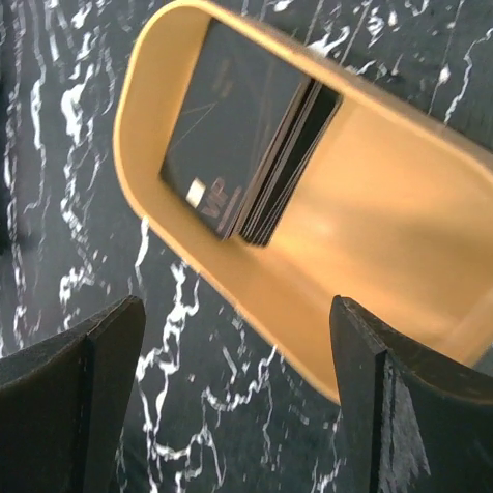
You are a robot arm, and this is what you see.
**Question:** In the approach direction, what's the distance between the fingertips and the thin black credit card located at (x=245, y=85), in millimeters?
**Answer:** About 93 millimeters.

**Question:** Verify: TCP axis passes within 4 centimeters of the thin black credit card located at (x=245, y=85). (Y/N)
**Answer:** Y

